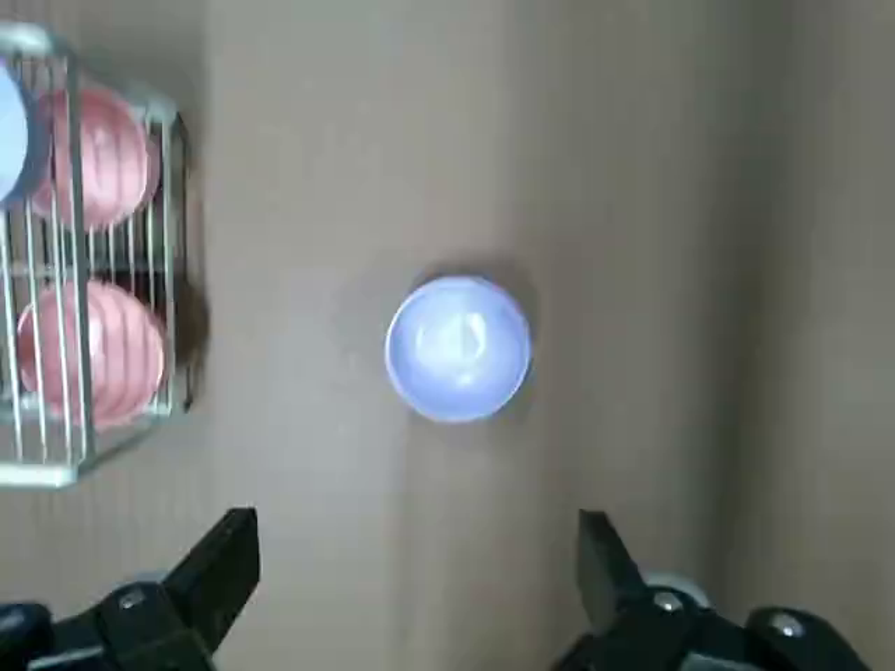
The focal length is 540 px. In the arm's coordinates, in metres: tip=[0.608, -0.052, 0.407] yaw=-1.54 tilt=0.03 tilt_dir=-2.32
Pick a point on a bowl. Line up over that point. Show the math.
Bowl: pixel (457, 341)
Where the gripper would land: (440, 336)
Error right in the image ≈ 0.018 m
Error up in the image ≈ -0.005 m
Image right, in the arm's axes = (cos(yaw), sin(yaw)) = (cos(-1.54), sin(-1.54)) = (0.031, -1.000)
Image up, in the arm's axes = (-sin(yaw), cos(yaw)) = (1.000, 0.031)
Move = error right × image right + error up × image up = 0.018 × (0.031, -1.000) + (-0.005) × (1.000, 0.031) = (-0.004, -0.018) m
New position = tip + move = (0.608, -0.052) + (-0.004, -0.018) = (0.604, -0.070) m
Distance to move = √((-0.004)² + (-0.018)²) = 0.018 m
Lined up to begin with (within 0.02 m)? 0.018 < 0.02, so yes
